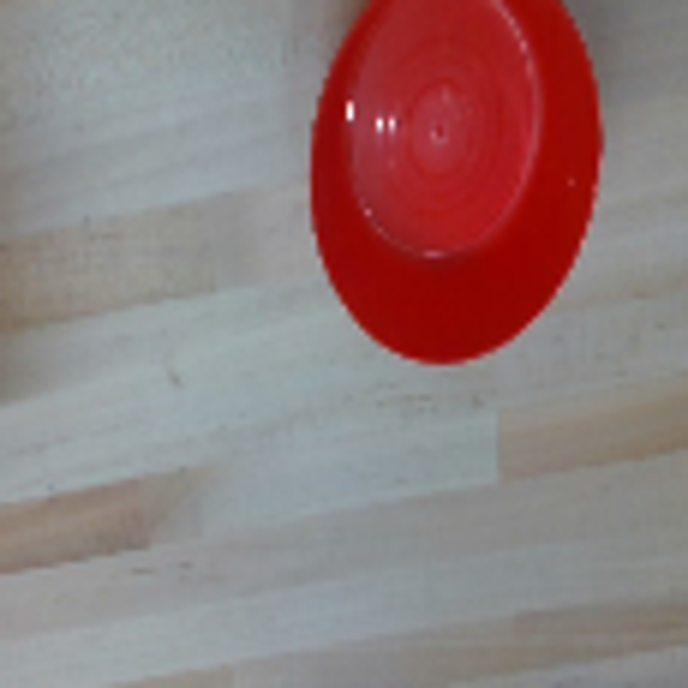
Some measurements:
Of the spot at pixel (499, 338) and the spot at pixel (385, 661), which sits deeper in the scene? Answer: the spot at pixel (385, 661)
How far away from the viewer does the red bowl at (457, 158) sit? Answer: 322 millimeters
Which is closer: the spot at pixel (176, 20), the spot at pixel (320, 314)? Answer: the spot at pixel (176, 20)
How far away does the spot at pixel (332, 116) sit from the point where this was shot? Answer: 304 millimeters
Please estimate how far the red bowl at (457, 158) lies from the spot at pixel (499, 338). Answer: 61 millimeters
